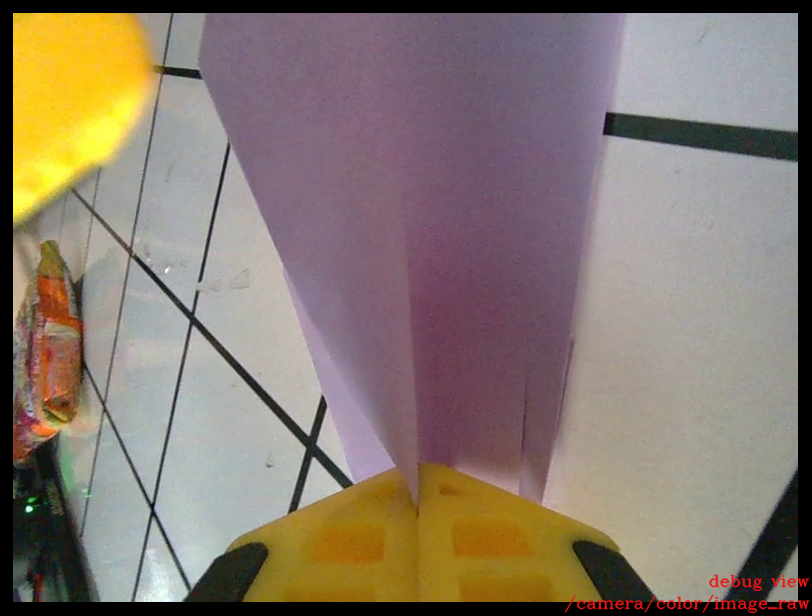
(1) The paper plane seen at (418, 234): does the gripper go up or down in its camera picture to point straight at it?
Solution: up
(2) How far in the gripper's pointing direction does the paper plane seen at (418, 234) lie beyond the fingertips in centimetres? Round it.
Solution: 4
